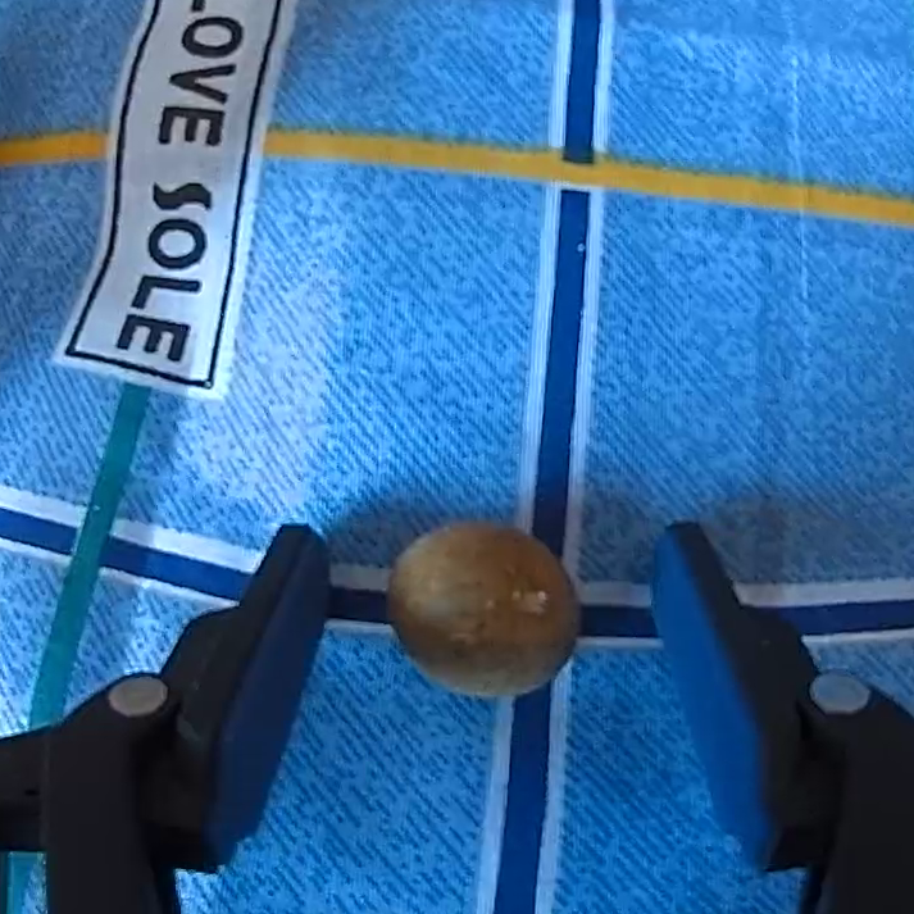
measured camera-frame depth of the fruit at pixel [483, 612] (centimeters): 10.0
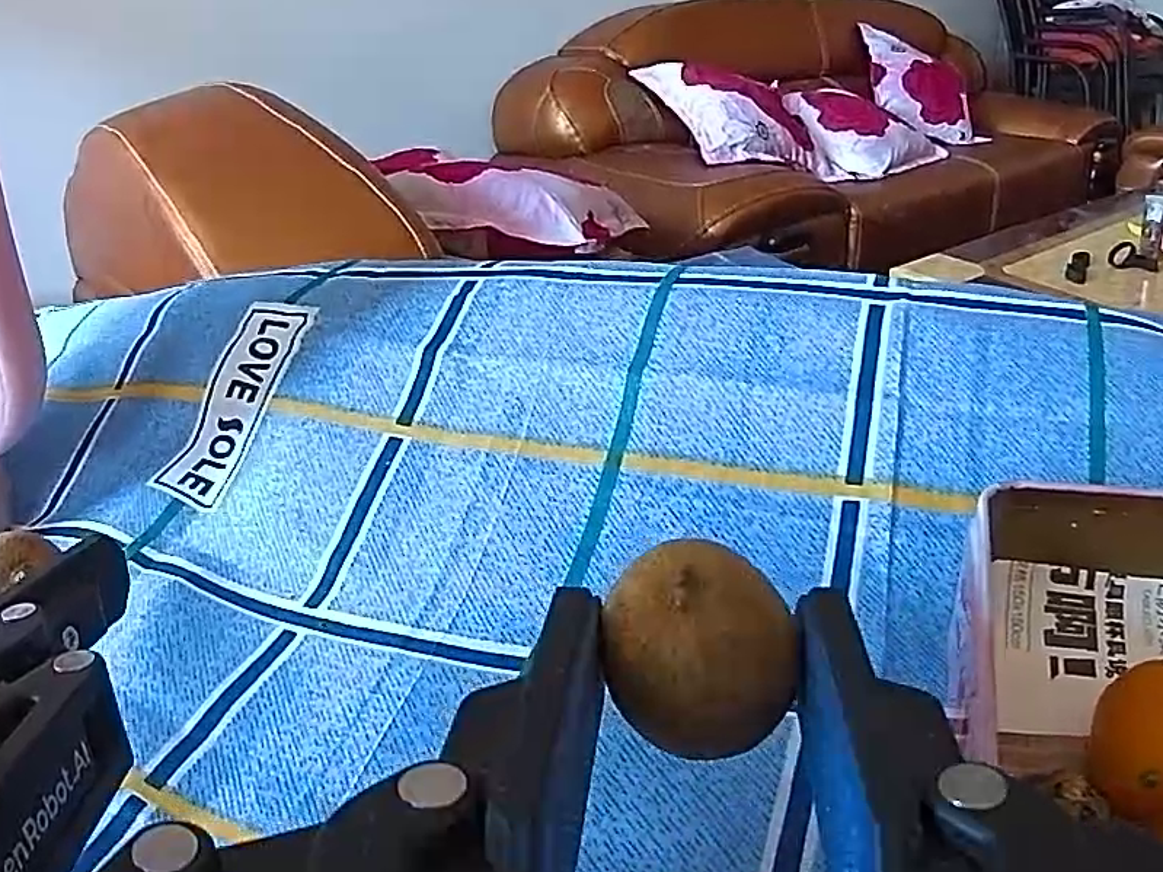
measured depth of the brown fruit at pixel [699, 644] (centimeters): 10.6
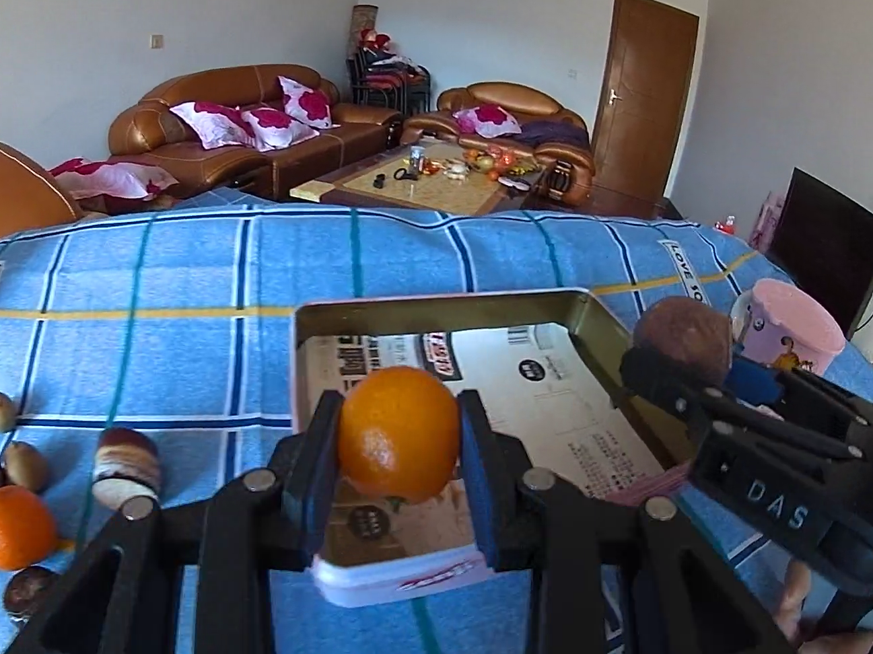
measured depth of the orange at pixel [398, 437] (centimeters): 9.5
